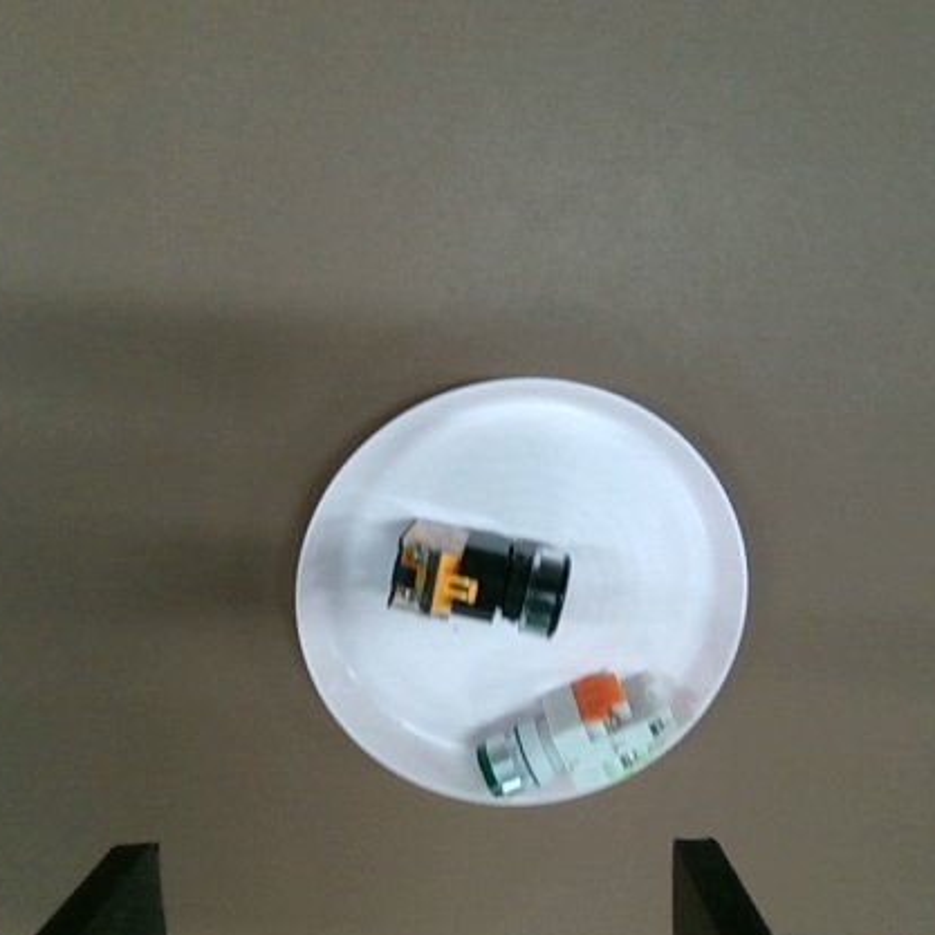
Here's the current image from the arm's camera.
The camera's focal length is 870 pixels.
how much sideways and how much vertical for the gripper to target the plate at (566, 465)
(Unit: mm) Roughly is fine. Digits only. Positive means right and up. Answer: +50, +68
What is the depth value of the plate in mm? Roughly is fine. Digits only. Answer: 352
